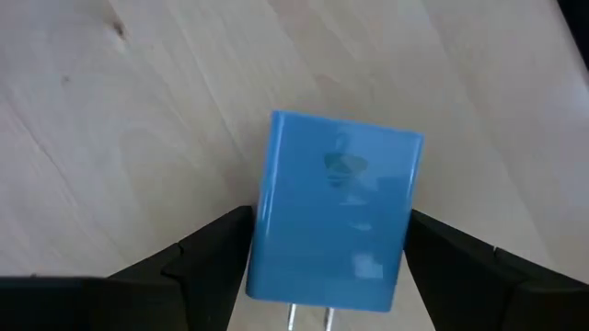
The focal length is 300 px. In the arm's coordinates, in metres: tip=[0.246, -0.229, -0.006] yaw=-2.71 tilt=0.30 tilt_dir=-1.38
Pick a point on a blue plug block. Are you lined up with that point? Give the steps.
Blue plug block: at (337, 211)
Spot straight below the gripper: (324, 220)
Gap right in the image: about -0.001 m
Gap up in the image: about 0.008 m
Image right, in the arm's axes = (cos(yaw), sin(yaw)) = (cos(-2.71), sin(-2.71)) = (-0.908, -0.418)
Image up, in the arm's axes = (-sin(yaw), cos(yaw)) = (0.418, -0.908)
Move = gap right * image right + gap up * image up = -0.001 * (-0.908, -0.418) + 0.008 * (0.418, -0.908) = (0.004, -0.007) m
Goal = tip + move = (0.246, -0.229) + (0.004, -0.007) = (0.250, -0.236) m
Length of the move = sqrt(0.004^2 + (-0.007)^2) = 0.008 m
Lined up (within 0.02 m)? 0.008 < 0.02, so yes
